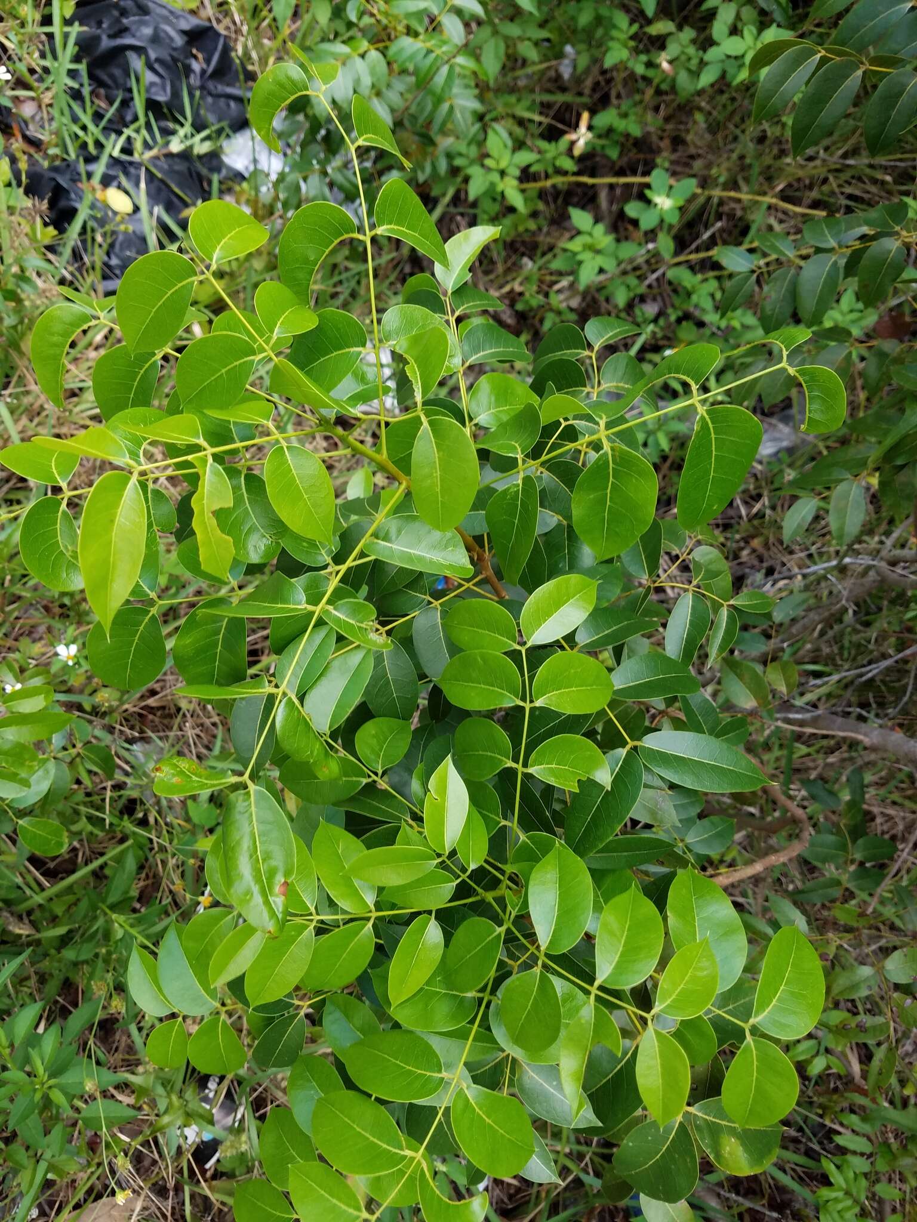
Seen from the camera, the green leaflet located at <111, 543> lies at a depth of 44.7cm.
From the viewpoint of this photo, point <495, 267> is 148.3cm away.
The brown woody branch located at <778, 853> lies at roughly 79.9cm from the camera.
